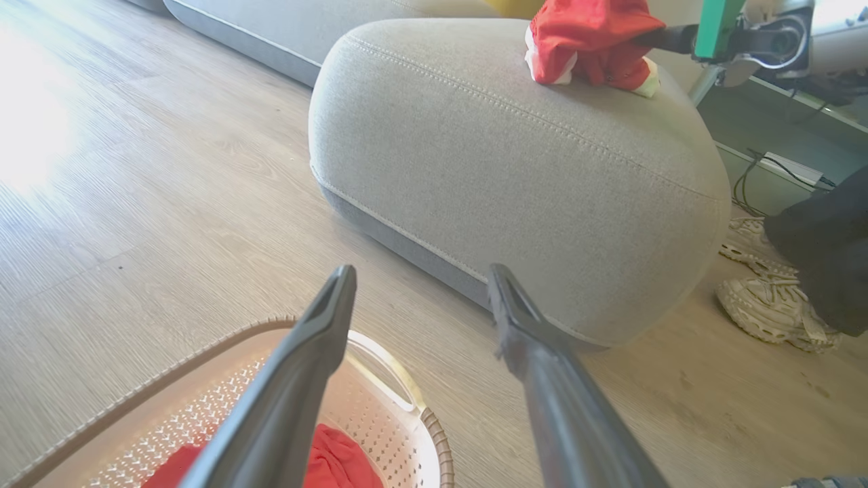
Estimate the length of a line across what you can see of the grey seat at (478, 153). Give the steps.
True span: about 55.0 cm
Opposite edges: (313, 92), (720, 243)
Apparent span = sqrt((720 - 313)^2 + (243 - 92)^2) = 434 px
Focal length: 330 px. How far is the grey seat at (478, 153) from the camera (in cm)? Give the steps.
Depth = focal length * true span / apparent span = 330 * 55.0 / 434 = 41.8 cm
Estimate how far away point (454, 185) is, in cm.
42.5
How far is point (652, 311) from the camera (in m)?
0.402
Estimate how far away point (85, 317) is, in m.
0.409
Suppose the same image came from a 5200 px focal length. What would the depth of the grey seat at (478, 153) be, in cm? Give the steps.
Depth = focal length * true span / apparent span = 5200 * 55.0 / 434 = 659.0 cm
